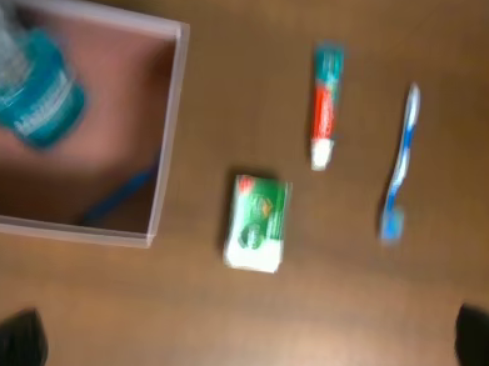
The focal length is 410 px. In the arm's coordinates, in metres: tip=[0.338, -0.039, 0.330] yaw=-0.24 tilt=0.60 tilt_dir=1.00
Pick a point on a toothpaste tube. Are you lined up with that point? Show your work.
Toothpaste tube: at (328, 51)
Spot straight below the gripper: (169, 258)
Offset right in the image ≈ 0.179 m
Offset up in the image ≈ 0.244 m
Image right, in the arm's axes = (cos(yaw), sin(yaw)) = (cos(-0.24), sin(-0.24)) = (0.971, -0.238)
Image up, in the arm's axes = (-sin(yaw), cos(yaw)) = (0.238, 0.971)
Move = offset right * image right + offset up * image up = 0.179 * (0.971, -0.238) + 0.244 * (0.238, 0.971) = (0.232, 0.194) m
New position = tip + move = (0.338, -0.039) + (0.232, 0.194) = (0.570, 0.155) m
Length of the move = sqrt(0.232^2 + 0.194^2) = 0.302 m
Lined up (within 0.02 m)? 0.302 >= 0.02, so no
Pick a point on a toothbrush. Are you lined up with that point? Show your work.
Toothbrush: at (392, 219)
Spot straight below the gripper: (169, 258)
Offset right in the image ≈ 0.251 m
Offset up in the image ≈ 0.045 m
Image right, in the arm's axes = (cos(yaw), sin(yaw)) = (cos(-0.24), sin(-0.24)) = (0.971, -0.238)
Image up, in the arm's axes = (-sin(yaw), cos(yaw)) = (0.238, 0.971)
Move = offset right * image right + offset up * image up = 0.251 * (0.971, -0.238) + 0.045 * (0.238, 0.971) = (0.254, -0.016) m
New position = tip + move = (0.338, -0.039) + (0.254, -0.016) = (0.592, -0.055) m
Length of the move = sqrt(0.254^2 + (-0.016)^2) = 0.255 m
Lined up (within 0.02 m)? 0.255 >= 0.02, so no
